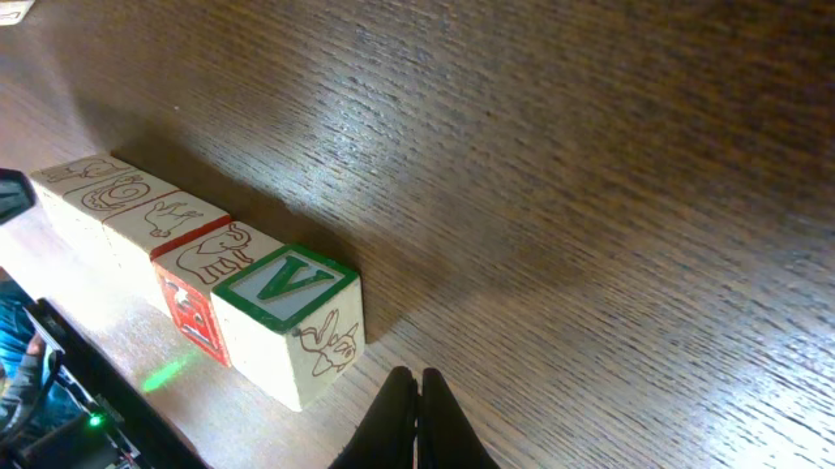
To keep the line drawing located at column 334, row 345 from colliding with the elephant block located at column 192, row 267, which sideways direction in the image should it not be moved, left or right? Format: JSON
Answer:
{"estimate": "left"}
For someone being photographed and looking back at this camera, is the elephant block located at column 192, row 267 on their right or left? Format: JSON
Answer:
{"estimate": "right"}
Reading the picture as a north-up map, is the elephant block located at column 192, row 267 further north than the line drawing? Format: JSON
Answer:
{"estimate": "yes"}
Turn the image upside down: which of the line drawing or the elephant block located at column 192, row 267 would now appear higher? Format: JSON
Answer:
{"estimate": "the line drawing"}
